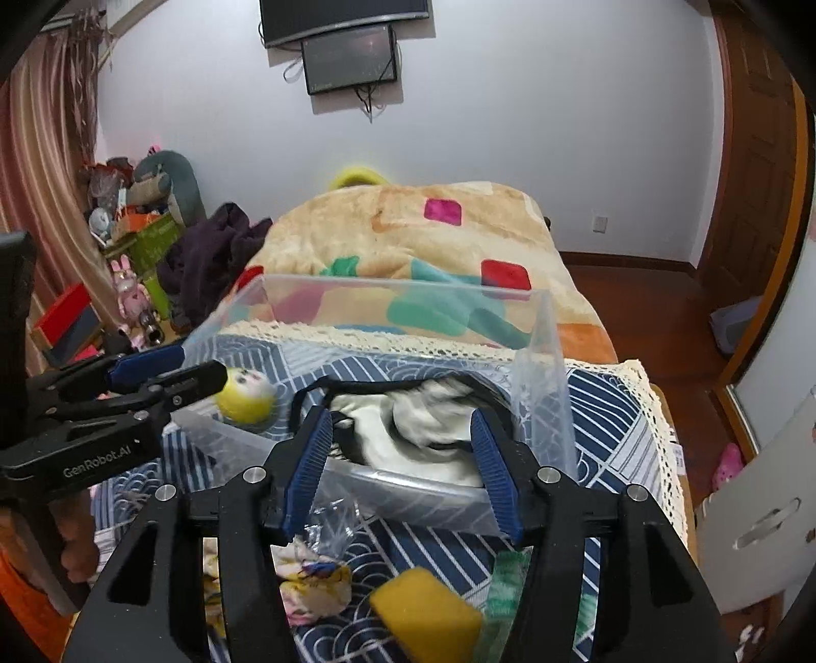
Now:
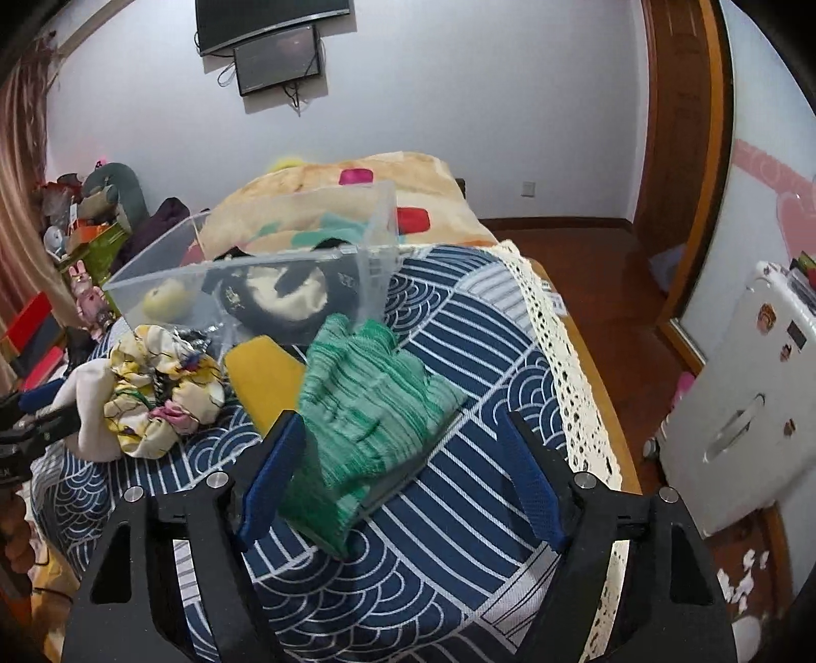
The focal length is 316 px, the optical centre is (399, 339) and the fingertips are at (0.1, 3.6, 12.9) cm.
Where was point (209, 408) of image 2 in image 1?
[336, 608]
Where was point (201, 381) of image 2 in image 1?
[329, 584]
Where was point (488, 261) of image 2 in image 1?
[633, 415]
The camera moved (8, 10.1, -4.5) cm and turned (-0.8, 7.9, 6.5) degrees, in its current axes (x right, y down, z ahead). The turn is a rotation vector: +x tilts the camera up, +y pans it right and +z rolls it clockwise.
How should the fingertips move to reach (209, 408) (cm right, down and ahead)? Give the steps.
Same point in image 1: (336, 608)
Lens distortion: too large to triangulate
Depth ~ 16.0 cm
Right of the camera ~ -11.3 cm
Down from the camera ~ 4.1 cm
From the fingertips = (right, down, depth) - fingertips = (-11.3, 4.1, 16.0) - (0.1, 3.6, 12.9) = (-11.4, 0.5, 3.1) cm
Between the fingers? no
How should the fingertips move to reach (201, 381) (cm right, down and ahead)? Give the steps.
Same point in image 1: (329, 584)
Lens distortion: too large to triangulate
Depth ~ 16.1 cm
Right of the camera ~ -11.9 cm
Down from the camera ~ 2.5 cm
From the fingertips = (right, down, depth) - fingertips = (-11.9, 2.5, 16.1) - (0.1, 3.6, 12.9) = (-12.0, -1.1, 3.2) cm
Between the fingers? no
